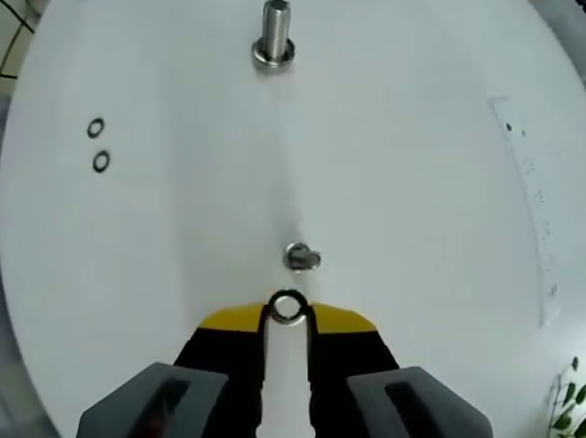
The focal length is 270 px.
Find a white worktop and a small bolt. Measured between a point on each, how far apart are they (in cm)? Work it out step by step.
White worktop: at (406, 107), depth: about 21.8 cm
Small bolt: at (301, 255), depth: about 18.1 cm
Offset in the image plane: about 15.7 cm
Depth offset = 21.8 - 18.1 = 3.7 cm
Straight-line distance = sqrt(offset in the image plane^2 + depth offset^2) = sqrt(15.7^2 + 3.7^2) = 16.1 cm
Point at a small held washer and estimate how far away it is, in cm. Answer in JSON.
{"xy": [287, 309], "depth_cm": 12.3}
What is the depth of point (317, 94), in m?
0.214
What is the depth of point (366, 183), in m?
0.199
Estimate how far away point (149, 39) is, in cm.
22.2
